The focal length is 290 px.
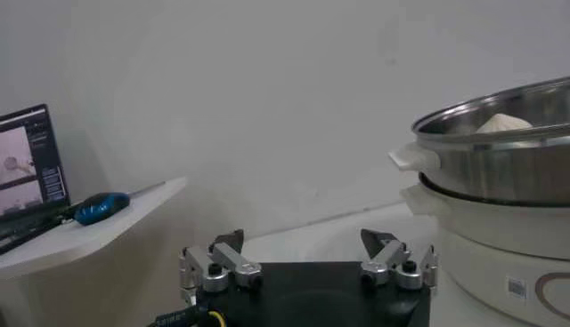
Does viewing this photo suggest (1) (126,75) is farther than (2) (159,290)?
No

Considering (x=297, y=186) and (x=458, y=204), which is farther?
(x=297, y=186)

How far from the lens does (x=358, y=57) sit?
63.8cm

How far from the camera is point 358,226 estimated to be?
65.2 cm

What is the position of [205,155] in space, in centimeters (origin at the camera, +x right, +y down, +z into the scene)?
(-20.3, -2.5, 72.1)

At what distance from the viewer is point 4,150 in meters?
0.68

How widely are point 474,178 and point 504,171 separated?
31 millimetres

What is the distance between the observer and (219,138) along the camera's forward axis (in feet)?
2.32

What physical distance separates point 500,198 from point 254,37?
0.56 m

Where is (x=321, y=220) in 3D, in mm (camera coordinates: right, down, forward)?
(83, 136, 731)

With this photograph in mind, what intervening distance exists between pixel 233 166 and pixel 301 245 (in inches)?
9.88

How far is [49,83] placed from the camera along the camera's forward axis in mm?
716

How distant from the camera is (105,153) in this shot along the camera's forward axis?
74.3 cm

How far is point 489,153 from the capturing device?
0.900 ft

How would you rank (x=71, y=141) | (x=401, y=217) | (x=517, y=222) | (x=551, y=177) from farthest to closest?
(x=71, y=141)
(x=401, y=217)
(x=517, y=222)
(x=551, y=177)

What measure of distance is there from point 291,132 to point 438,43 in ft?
1.21

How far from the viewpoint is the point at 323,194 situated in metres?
0.72

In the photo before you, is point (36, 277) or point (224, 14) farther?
point (36, 277)

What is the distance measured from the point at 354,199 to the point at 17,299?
3.419ft

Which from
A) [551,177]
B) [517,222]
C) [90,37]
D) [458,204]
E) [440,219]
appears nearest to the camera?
[551,177]

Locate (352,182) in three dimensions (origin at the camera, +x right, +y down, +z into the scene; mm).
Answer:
(155, 39, 704)

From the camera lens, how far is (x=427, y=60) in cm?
62.6

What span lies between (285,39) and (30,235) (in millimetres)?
605
